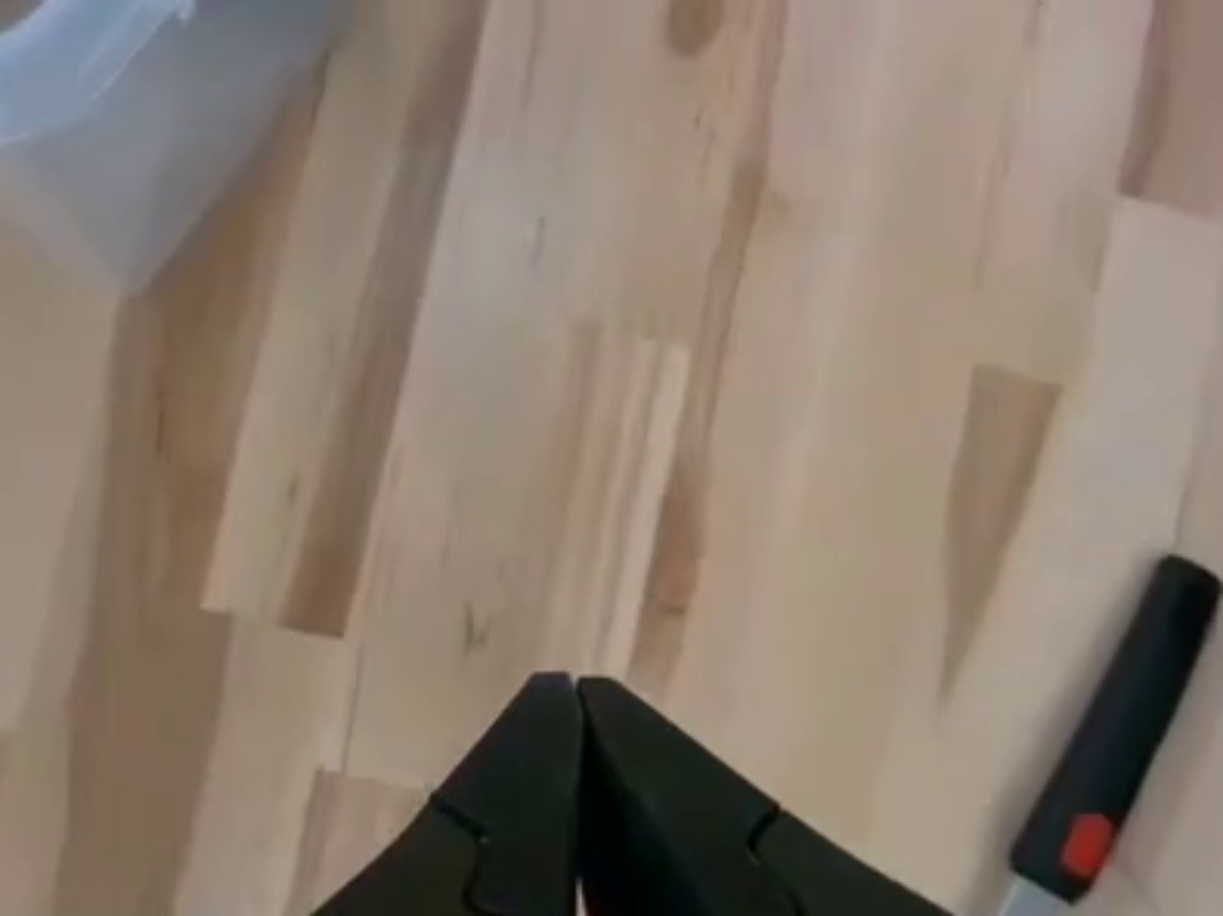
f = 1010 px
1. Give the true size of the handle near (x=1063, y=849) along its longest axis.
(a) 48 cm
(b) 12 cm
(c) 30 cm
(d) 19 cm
b
